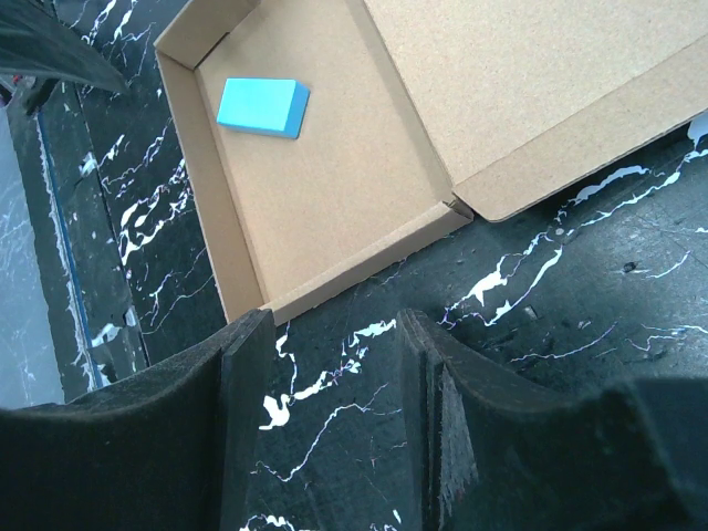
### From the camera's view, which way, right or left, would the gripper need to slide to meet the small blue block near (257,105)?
Left

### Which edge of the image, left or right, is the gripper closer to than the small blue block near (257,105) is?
Right

